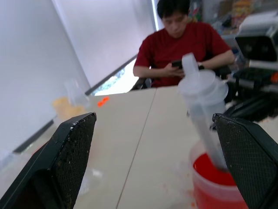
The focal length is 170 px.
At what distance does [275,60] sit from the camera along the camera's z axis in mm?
177

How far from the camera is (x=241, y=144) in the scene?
7.6 cm

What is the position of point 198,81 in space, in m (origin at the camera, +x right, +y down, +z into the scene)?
(0.058, -0.023, 0.164)

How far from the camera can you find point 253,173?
0.069 metres

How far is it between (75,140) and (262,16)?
211mm

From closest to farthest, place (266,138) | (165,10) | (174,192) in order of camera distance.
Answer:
(266,138)
(174,192)
(165,10)

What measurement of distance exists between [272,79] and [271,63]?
0.020 metres

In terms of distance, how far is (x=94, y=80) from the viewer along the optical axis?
3.507ft

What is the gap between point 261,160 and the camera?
64 mm

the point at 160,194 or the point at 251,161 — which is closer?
the point at 251,161

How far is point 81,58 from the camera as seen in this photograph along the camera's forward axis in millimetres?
982

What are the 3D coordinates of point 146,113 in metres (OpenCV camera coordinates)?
(0.023, 0.026, 0.567)

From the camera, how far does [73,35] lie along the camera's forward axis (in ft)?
3.058

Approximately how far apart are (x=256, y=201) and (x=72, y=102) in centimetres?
63.5

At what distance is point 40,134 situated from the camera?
0.707 metres

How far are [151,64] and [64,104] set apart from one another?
2.541ft

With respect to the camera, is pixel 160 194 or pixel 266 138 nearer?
pixel 266 138

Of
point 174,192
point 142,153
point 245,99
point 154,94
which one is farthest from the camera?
point 154,94

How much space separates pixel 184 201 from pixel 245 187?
0.851ft

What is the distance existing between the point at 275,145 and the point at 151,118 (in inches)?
18.65

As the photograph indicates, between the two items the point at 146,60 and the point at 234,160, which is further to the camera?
the point at 146,60

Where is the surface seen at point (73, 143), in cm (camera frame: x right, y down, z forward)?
(-2.7, 1.6, 7.1)

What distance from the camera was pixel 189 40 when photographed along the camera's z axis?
107.0cm
